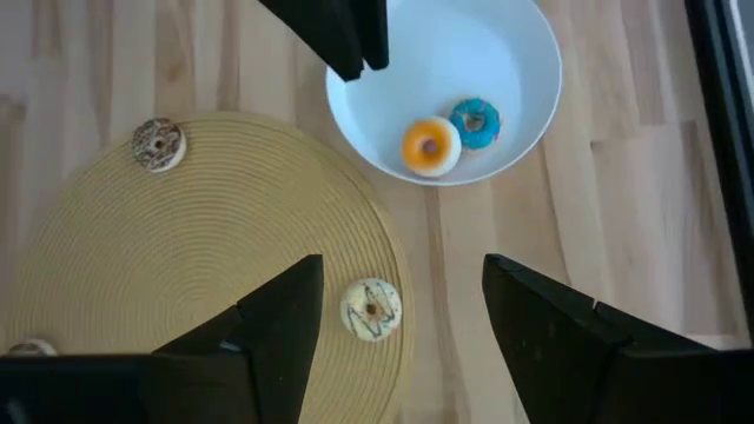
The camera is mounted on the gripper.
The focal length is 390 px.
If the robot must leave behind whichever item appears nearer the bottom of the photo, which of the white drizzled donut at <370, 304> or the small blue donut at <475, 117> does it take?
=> the small blue donut
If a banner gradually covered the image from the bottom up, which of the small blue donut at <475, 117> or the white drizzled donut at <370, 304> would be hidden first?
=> the white drizzled donut
